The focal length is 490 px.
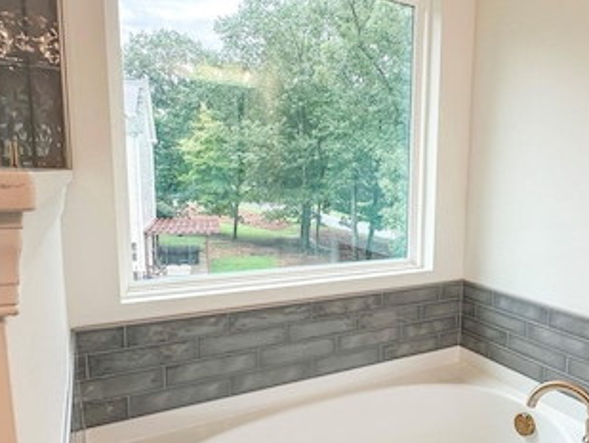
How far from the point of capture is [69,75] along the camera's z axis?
5.37 ft

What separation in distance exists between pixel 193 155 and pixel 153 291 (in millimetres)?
486

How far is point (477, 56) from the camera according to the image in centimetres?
206

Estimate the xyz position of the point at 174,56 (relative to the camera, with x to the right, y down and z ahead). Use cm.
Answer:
(-36, -55, 183)

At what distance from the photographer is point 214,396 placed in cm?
186

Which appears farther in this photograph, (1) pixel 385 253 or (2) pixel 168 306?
(1) pixel 385 253

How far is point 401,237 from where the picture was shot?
7.34 feet

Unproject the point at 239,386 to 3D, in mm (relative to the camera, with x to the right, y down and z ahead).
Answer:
(-177, 610, 1890)

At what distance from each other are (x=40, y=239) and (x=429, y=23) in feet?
6.06

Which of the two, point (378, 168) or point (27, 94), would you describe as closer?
point (27, 94)

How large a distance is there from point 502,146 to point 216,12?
1.19 metres

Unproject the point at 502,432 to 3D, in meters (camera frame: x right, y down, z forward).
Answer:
(0.86, 0.88, 1.86)

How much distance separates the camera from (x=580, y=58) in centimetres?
156

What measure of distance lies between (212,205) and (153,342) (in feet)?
1.67

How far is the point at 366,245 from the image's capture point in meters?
2.17

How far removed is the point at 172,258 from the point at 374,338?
2.82ft

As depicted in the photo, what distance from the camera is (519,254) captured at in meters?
1.86

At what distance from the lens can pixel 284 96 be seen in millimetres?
1962

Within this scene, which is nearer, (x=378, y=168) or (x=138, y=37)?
(x=138, y=37)

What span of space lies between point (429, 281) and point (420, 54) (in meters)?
1.02

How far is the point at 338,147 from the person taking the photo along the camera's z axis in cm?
207
